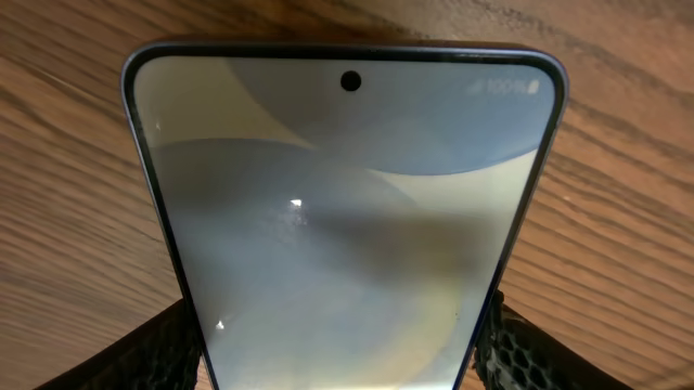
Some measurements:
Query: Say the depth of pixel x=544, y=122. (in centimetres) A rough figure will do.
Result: 6 cm.
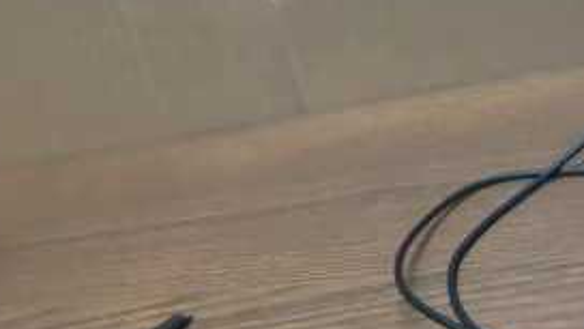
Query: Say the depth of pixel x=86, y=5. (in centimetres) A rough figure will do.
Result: 65 cm.
